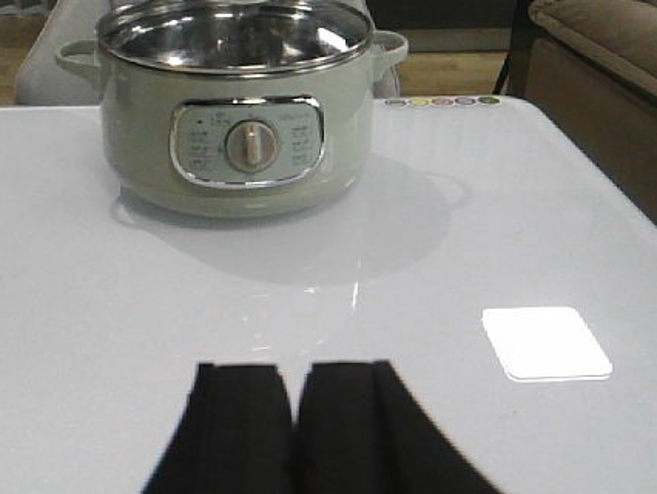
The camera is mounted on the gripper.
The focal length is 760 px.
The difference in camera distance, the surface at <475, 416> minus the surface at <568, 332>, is -76 mm.
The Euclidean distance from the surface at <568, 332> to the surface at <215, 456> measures 482 mm.
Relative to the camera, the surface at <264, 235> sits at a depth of 634 mm.
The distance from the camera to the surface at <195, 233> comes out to 632 mm.
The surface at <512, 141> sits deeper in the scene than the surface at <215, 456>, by 729 mm.
